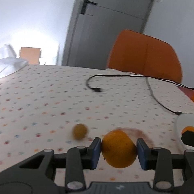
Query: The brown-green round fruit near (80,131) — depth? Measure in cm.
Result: Approximately 23.4 cm
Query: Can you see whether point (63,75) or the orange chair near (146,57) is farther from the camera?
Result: The orange chair near (146,57)
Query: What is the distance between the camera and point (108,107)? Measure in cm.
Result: Approximately 34.2 cm
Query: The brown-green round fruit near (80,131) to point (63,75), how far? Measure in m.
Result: Approximately 0.248 m
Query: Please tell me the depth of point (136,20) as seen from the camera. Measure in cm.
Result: Approximately 159.7 cm
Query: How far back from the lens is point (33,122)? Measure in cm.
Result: Approximately 25.2 cm
